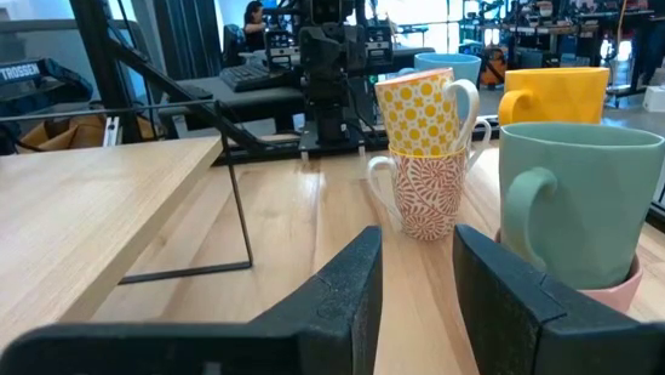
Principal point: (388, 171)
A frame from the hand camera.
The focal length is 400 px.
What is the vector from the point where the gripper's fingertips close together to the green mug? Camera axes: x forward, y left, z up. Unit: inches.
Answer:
(4.1, -3.7, 0.8)
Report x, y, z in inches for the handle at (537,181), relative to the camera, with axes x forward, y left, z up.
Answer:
(8.5, -3.3, -0.1)
